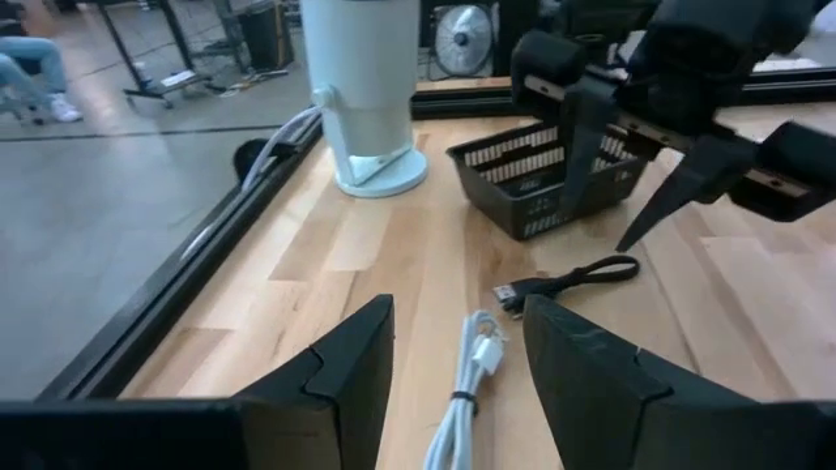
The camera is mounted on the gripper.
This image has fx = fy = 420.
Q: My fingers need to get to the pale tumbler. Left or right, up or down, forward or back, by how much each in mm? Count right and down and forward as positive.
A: [-57, -51, +304]
